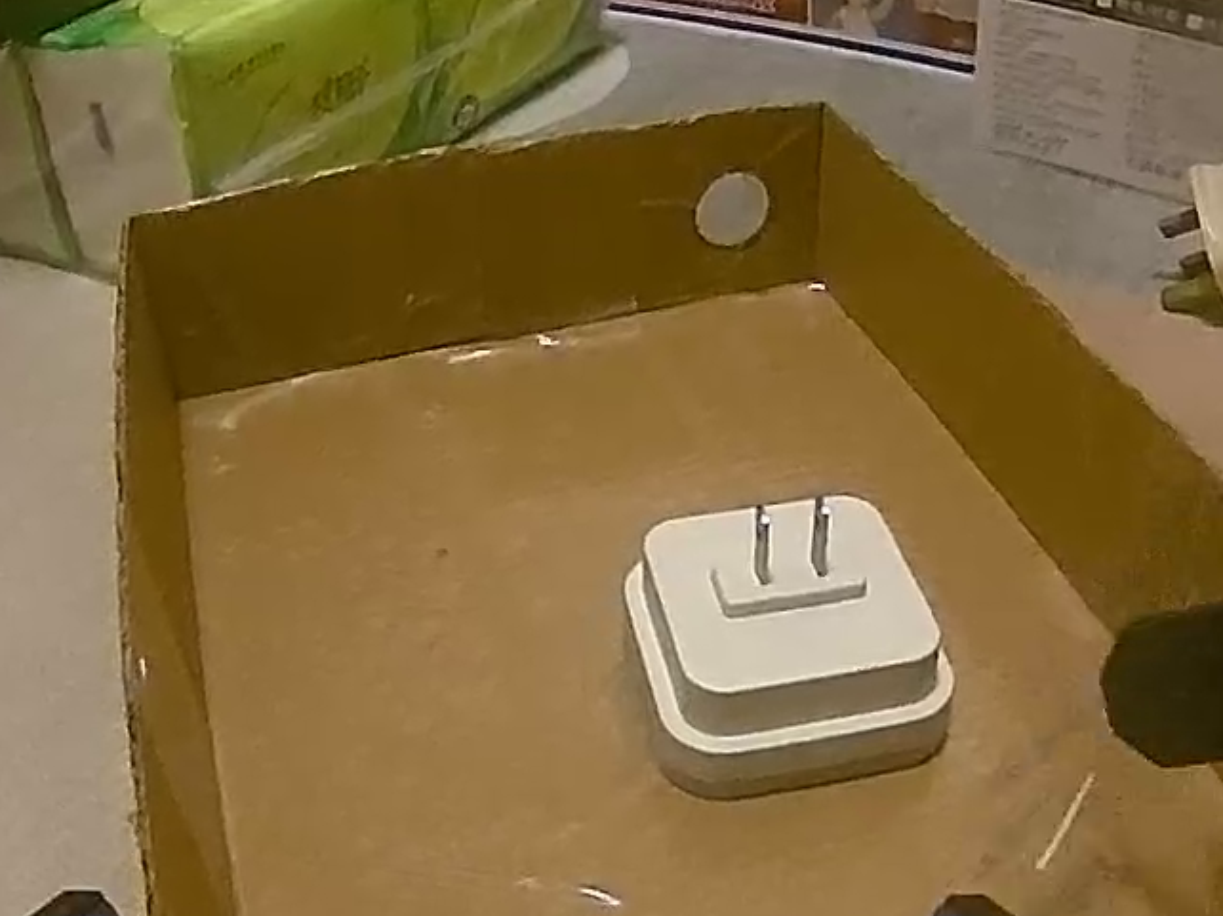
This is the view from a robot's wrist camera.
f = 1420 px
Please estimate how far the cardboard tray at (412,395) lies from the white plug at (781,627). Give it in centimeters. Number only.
16.3
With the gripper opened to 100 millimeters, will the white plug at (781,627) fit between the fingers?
Yes.
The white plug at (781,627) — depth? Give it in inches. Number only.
11.3
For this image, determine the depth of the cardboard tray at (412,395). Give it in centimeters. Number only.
41.1
